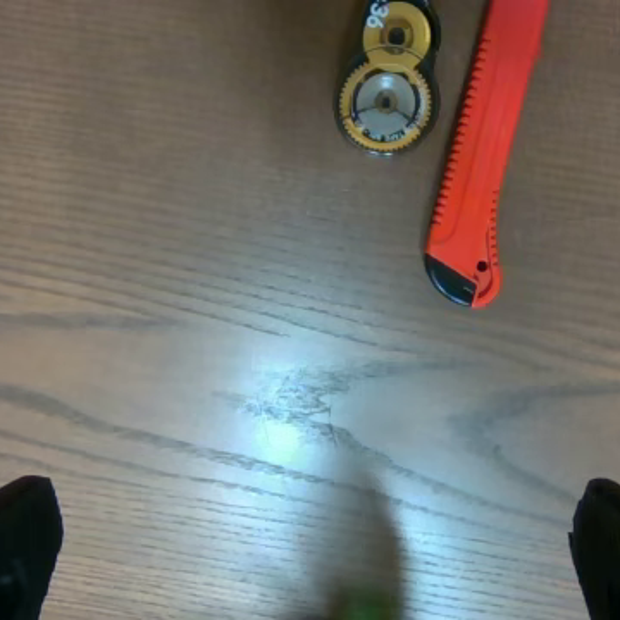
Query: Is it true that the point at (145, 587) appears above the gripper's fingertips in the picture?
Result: No.
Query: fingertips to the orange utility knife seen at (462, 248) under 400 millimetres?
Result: Yes.
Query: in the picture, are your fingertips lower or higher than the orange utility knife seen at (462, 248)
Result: Lower.
